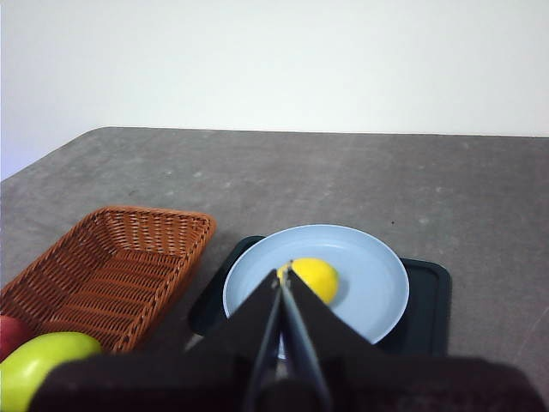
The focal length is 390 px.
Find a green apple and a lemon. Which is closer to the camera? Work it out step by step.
Green apple: at (23, 371), depth ≈ 31.1 cm
Lemon: at (319, 275), depth ≈ 39.2 cm
Compare the depths: 31.1 < 39.2
Closer: green apple
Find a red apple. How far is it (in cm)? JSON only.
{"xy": [15, 332], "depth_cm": 37.6}
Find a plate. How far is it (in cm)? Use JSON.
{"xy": [371, 300], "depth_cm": 41.3}
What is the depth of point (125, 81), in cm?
90.6
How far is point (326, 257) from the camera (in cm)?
47.4
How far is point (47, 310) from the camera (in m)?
0.453
